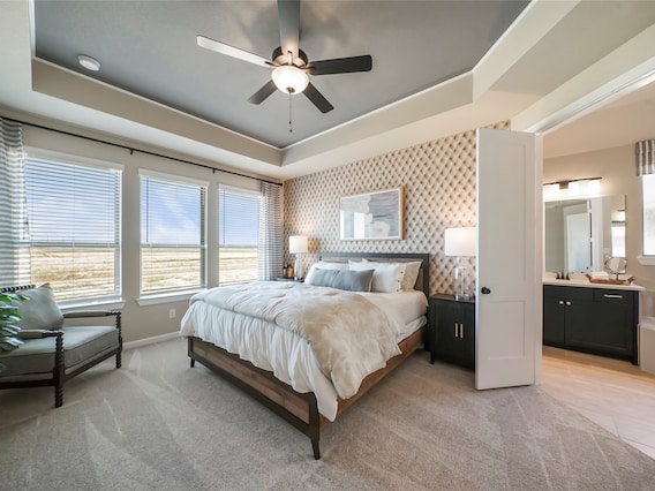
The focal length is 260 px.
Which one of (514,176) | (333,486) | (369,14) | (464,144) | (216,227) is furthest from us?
(216,227)

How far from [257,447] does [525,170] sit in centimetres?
334

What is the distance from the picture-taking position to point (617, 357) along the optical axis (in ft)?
9.42

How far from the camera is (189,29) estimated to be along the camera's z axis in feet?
7.13

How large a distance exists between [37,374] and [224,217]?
2.96 m

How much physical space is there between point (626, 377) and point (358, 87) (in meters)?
4.18

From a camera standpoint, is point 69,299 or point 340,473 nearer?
point 340,473

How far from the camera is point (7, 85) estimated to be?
2.56m

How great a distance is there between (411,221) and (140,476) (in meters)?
3.65

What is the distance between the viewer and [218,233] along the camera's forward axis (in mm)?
4658

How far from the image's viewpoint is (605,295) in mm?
2929

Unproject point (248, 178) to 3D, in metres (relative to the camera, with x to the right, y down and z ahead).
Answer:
(-1.49, -1.30, 5.04)

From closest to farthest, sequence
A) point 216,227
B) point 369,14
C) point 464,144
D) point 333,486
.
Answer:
point 333,486 < point 369,14 < point 464,144 < point 216,227

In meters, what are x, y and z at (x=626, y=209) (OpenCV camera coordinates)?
(3.99, -0.48, 3.16)

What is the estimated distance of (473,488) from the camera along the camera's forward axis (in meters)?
1.40

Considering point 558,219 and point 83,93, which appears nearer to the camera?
point 83,93

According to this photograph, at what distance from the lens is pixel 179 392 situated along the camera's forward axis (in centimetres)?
252

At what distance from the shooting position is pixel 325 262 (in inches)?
182

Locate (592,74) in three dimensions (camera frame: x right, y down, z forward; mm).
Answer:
(2130, -1373, 1923)

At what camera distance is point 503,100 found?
248 centimetres

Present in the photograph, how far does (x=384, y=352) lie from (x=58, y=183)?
4218 mm

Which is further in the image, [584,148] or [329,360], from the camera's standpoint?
[584,148]

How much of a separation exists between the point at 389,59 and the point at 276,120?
1.81 meters
